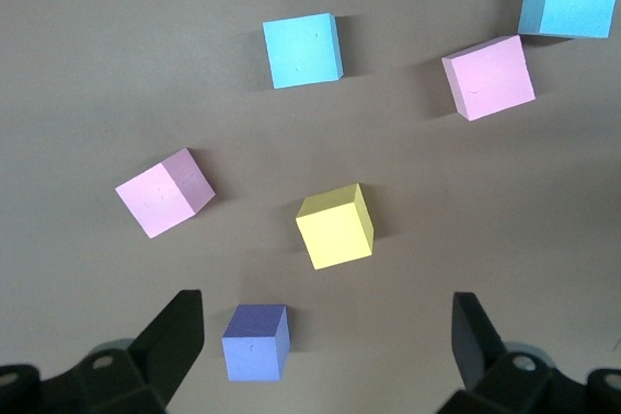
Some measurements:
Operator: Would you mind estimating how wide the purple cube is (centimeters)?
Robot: 8.0 centimetres.
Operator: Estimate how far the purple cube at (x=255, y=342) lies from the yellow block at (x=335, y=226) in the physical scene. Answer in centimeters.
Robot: 17.0 centimetres.
